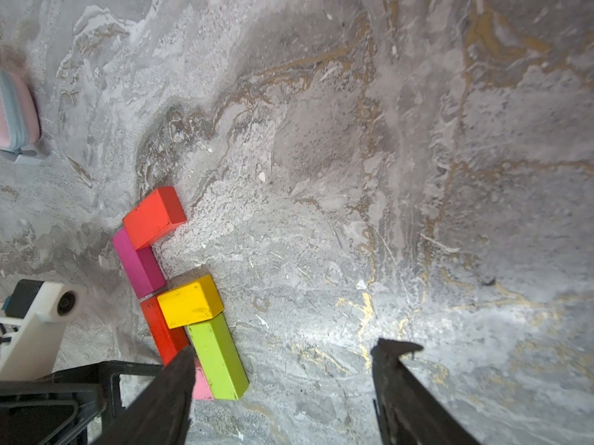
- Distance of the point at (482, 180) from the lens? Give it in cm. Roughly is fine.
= 11
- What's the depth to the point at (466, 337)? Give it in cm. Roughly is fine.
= 13
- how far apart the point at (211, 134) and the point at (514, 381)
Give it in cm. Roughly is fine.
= 21
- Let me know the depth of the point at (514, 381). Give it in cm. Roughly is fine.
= 12
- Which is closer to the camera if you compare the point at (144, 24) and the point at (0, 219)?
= point at (144, 24)
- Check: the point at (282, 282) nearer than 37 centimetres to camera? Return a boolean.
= True
